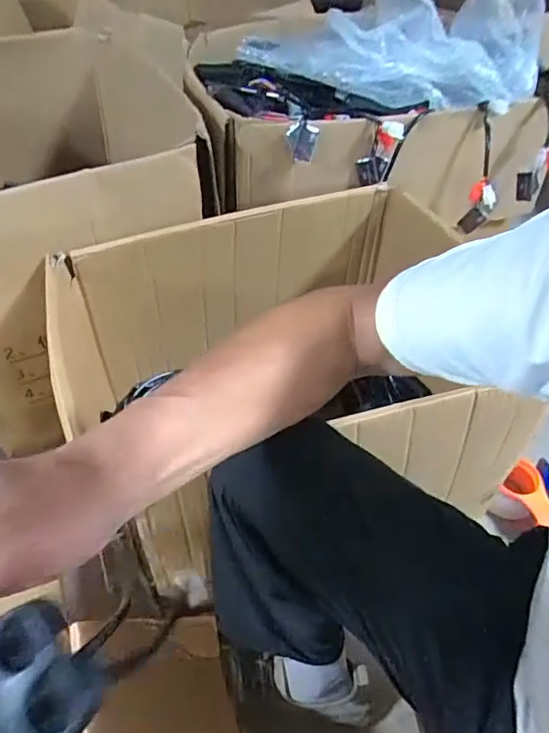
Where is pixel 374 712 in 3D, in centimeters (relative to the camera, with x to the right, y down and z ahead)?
(13.3, 46.4, 72.3)

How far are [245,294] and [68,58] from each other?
2.035 feet

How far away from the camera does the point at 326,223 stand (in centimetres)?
87.0

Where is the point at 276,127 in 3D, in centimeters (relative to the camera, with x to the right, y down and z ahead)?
(0.3, -37.3, 84.8)

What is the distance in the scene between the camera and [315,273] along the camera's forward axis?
37.95 inches

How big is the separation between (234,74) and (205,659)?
922 millimetres

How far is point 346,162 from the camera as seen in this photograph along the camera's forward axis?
0.90m

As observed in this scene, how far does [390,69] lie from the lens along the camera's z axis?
0.92m

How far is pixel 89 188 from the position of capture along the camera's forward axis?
28.57 inches

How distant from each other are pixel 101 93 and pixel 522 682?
1.27 m

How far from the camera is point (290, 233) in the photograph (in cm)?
84.0

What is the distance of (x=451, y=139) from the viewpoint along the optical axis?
3.021ft

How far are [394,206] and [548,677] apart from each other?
0.73 metres

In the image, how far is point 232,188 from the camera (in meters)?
0.88

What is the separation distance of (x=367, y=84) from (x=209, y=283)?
431 mm

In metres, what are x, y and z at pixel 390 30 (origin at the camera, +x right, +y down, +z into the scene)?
(0.202, -0.590, 0.967)

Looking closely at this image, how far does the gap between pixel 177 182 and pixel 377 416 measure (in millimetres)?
455

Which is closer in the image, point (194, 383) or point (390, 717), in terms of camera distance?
point (194, 383)

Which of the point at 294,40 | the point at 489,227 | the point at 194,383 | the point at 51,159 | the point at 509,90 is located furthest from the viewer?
the point at 51,159

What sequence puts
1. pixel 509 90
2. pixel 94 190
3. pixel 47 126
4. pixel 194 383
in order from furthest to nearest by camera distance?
pixel 47 126, pixel 509 90, pixel 94 190, pixel 194 383

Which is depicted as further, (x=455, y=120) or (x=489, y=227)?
(x=489, y=227)

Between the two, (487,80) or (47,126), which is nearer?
(487,80)

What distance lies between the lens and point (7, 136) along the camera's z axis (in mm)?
1259
